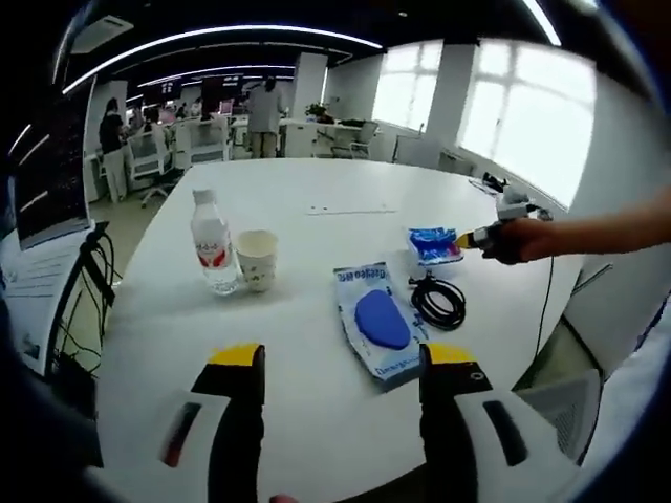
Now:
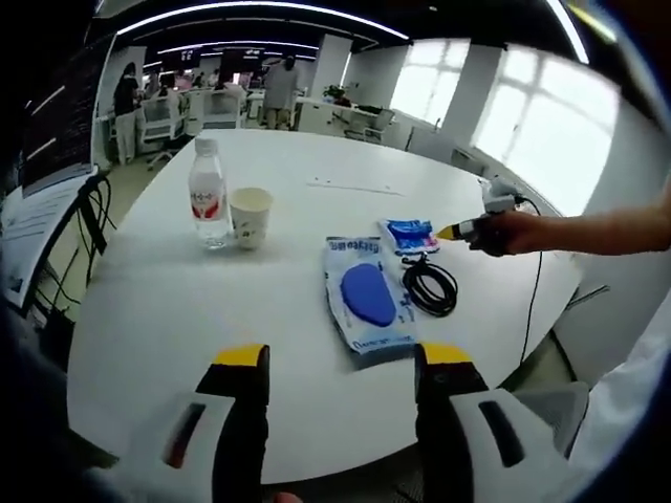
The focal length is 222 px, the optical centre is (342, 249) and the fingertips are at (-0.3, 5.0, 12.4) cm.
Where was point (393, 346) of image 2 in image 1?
[413, 367]
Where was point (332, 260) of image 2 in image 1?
[343, 292]
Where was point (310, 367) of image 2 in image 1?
[333, 395]
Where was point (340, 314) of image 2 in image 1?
[358, 344]
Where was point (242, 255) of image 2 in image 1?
[254, 297]
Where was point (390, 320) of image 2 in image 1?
[406, 342]
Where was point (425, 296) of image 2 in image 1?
[434, 312]
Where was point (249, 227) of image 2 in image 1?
[257, 272]
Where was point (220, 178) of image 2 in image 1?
[223, 225]
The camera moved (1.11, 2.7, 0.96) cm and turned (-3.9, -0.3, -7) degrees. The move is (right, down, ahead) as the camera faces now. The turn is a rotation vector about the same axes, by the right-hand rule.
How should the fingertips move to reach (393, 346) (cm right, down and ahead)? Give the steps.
In image 1: (413, 367)
Lens distortion: too large to triangulate
Estimated depth ≈ 23.9 cm
Right of the camera ≈ 6.1 cm
Down from the camera ≈ 11.5 cm
Offset = (right, down, depth) − fingertips = (6.1, 11.5, 23.9) − (-0.3, 5.0, 12.4) = (6.4, 6.5, 11.5) cm
If I closed now, would that point be between the fingertips? no
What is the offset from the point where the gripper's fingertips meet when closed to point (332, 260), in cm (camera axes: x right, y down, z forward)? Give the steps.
In image 1: (343, 292)
Lens distortion: too large to triangulate
Estimated depth ≈ 35.1 cm
Right of the camera = (x − centre x) × depth / focal length = (332 − 342) × 35.1 / 222 = -1.6 cm
Down from the camera = (y − centre y) × depth / focal length = (260 − 249) × 35.1 / 222 = 1.7 cm
Offset = (right, down, depth) − fingertips = (-1.6, 1.7, 35.1) − (-0.3, 5.0, 12.4) = (-1.3, -3.3, 22.7) cm
If I closed now, would that point be between the fingertips? no
